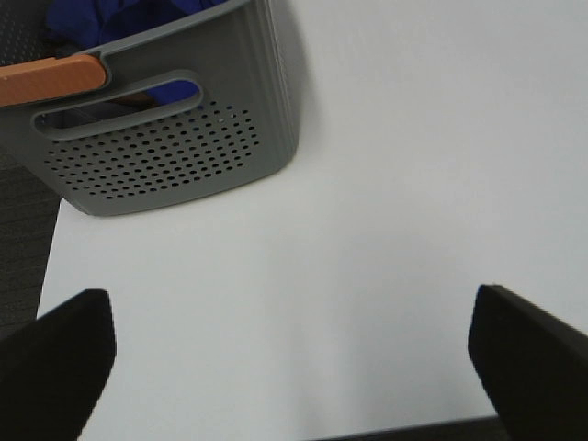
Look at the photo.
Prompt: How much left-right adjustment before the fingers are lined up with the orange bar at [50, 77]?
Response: left by 14.6 cm

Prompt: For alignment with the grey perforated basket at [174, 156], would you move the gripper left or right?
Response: left

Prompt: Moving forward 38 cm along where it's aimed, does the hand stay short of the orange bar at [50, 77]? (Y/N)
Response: N

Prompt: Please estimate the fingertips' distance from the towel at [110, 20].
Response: about 43.0 cm

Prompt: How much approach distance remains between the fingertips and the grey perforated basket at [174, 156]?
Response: about 26.6 cm

